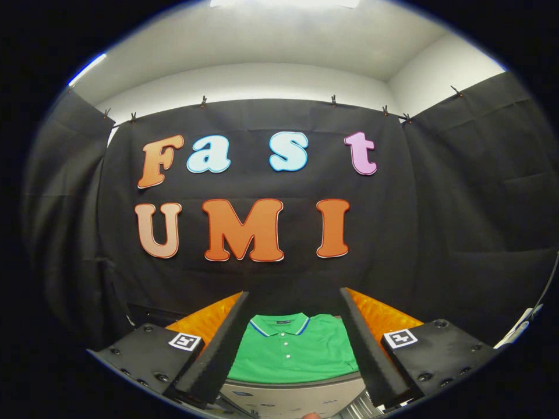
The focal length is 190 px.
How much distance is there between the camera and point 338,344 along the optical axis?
1.147ft

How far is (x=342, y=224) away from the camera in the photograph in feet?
2.98

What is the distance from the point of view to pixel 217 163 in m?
0.90

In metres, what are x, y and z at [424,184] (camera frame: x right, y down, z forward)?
(0.926, -0.191, 0.929)

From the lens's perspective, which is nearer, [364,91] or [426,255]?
[426,255]

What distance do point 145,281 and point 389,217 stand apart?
4.851ft

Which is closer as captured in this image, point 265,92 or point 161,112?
point 161,112

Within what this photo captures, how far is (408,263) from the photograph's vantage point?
0.91 meters

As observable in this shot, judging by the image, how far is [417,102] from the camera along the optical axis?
1.38 meters

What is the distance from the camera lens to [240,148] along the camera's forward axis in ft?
3.01

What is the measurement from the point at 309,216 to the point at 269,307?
578 millimetres

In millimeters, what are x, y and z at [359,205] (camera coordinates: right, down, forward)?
(424, -25, 936)

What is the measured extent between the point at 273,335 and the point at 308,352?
125 mm

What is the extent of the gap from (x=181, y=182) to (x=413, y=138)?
1.55 metres

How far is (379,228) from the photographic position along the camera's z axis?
3.052ft

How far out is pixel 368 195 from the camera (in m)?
0.95

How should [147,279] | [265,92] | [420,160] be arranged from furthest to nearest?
[265,92] > [420,160] > [147,279]

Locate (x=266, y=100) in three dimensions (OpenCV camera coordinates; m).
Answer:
(-0.099, -0.784, 0.984)

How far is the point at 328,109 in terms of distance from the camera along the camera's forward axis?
1.02m

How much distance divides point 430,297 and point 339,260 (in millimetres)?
701

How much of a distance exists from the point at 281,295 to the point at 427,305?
3.043ft

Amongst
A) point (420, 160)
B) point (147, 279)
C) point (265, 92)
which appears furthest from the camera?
point (265, 92)

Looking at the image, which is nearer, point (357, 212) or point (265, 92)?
point (357, 212)
